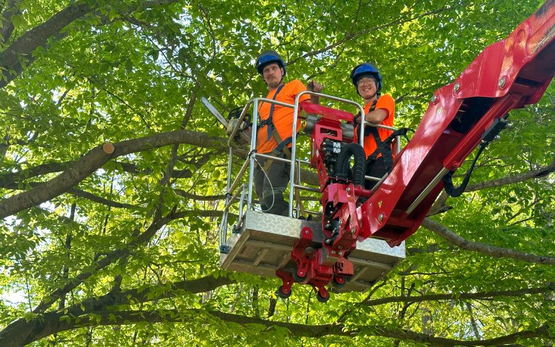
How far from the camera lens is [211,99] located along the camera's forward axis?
408 inches

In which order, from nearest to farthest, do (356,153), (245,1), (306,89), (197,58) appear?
(356,153) → (306,89) → (197,58) → (245,1)

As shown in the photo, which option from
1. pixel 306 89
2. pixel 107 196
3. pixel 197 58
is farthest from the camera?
pixel 107 196

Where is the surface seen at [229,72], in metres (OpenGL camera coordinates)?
(-0.70, 1.48, -9.11)

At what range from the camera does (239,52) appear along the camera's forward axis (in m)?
10.1

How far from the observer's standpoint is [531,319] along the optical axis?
1167 cm

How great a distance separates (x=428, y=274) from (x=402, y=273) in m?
0.56

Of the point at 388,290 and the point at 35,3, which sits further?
the point at 388,290

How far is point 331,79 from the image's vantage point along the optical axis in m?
12.3

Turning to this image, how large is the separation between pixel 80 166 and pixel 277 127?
275cm

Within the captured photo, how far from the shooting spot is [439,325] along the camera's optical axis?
20422 mm

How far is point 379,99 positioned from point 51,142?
5.55 m

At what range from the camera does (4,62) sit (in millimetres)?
8008

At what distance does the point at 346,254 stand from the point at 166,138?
335cm

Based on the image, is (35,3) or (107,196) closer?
(35,3)

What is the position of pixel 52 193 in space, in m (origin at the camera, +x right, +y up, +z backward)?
(-2.84, -0.26, -7.82)

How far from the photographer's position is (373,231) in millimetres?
4934

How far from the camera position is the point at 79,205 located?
13852 millimetres

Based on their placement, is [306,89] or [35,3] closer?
[306,89]

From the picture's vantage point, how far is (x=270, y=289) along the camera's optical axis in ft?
41.4

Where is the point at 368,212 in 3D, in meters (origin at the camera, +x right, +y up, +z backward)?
(0.74, -0.32, -5.05)

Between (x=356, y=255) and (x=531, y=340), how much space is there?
24.2 feet

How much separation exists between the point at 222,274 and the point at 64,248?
2.81 meters
